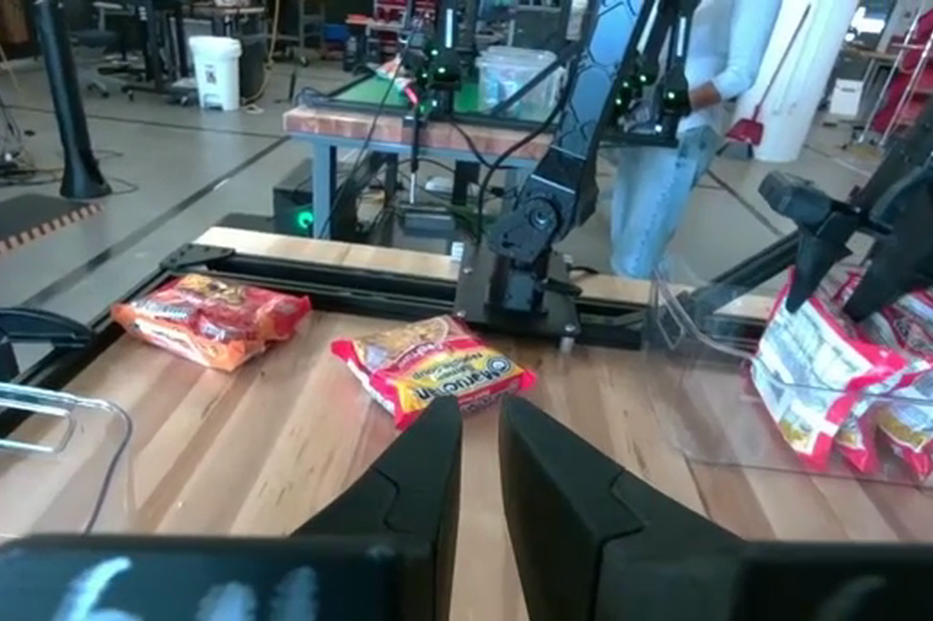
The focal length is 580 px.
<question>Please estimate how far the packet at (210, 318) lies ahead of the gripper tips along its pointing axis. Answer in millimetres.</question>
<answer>374 millimetres</answer>
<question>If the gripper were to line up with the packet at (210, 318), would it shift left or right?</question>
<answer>Left</answer>
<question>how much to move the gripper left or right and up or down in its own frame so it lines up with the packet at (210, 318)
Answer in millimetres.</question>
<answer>206 millimetres left and 110 millimetres down</answer>
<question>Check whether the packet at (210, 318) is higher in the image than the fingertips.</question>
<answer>Yes</answer>
